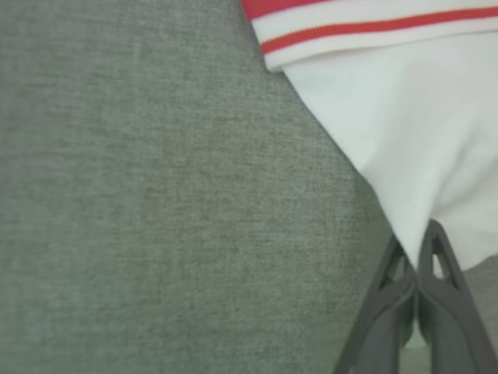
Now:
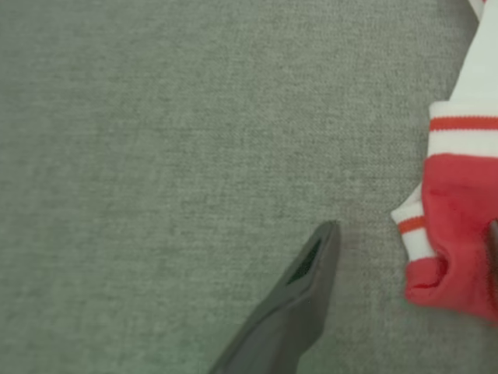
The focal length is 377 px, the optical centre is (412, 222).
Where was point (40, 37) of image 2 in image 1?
out of view
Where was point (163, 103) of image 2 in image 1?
out of view
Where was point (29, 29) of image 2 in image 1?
out of view
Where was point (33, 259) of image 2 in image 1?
out of view
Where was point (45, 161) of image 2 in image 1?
out of view
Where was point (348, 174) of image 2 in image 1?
out of view
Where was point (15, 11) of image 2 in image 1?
out of view
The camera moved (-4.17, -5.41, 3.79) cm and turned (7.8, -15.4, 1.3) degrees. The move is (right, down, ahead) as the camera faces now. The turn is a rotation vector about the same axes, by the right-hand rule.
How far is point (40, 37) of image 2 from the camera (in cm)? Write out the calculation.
In image 1: out of view, so can't triangulate
Depth by eye ≈ 13.0 cm
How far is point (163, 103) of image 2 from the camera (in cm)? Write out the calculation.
In image 1: out of view, so can't triangulate
Depth by eye ≈ 11.9 cm
